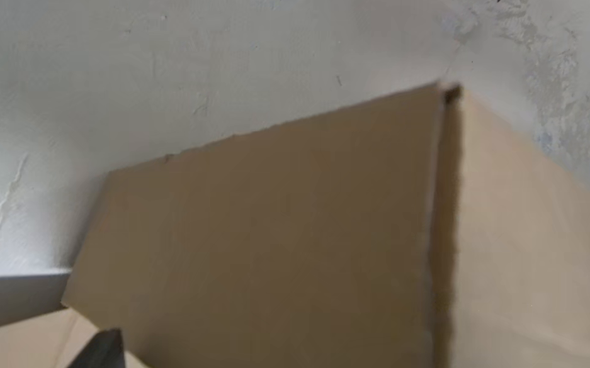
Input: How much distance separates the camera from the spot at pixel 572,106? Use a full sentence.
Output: Measured from the camera, the spot at pixel 572,106 is 410 mm away.
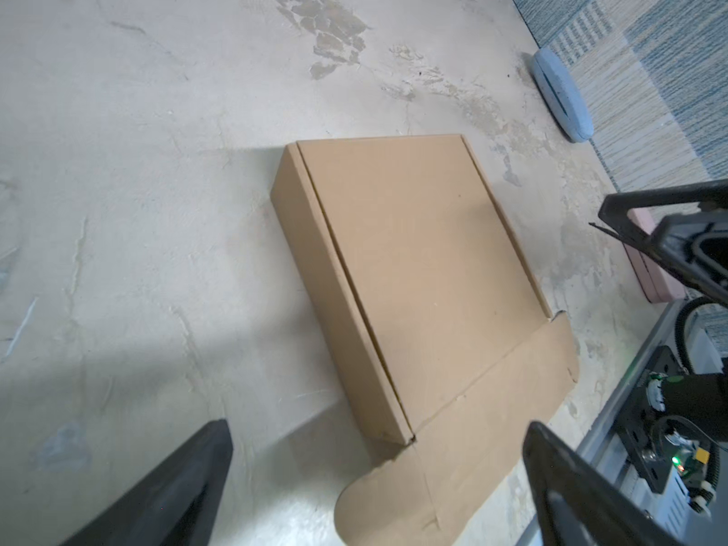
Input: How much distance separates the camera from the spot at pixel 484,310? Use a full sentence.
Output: Measured from the camera, the spot at pixel 484,310 is 190 mm away.
